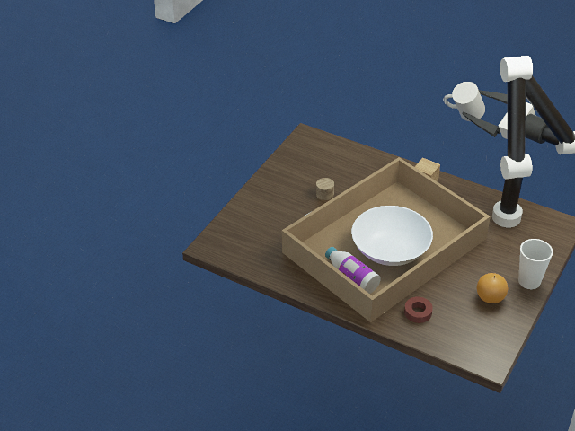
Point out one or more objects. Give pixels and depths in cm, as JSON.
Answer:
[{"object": "cup", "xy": [534, 262], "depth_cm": 226.8}, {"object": "cylinder", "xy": [324, 189], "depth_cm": 254.8}]

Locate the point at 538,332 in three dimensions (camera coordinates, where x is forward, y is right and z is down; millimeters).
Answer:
(3168, 788, 368)

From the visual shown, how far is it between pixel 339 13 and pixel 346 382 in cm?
206.4

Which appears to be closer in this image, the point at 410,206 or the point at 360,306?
the point at 360,306

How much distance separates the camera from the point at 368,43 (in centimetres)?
436.2

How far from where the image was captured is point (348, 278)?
2268 mm

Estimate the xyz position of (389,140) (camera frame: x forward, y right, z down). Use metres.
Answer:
(3.874, 0.391, -0.288)

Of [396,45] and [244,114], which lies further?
[396,45]

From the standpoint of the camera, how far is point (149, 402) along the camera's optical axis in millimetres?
2984

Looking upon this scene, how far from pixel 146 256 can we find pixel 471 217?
1.35 metres

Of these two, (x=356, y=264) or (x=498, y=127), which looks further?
(x=498, y=127)

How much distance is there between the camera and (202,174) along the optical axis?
3.74 m

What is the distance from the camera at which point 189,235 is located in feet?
11.49

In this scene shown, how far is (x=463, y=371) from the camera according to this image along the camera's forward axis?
2177 mm

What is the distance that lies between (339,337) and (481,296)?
935mm

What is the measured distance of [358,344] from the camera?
3140 mm

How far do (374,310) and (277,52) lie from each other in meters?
2.27

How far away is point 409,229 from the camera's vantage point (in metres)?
2.46
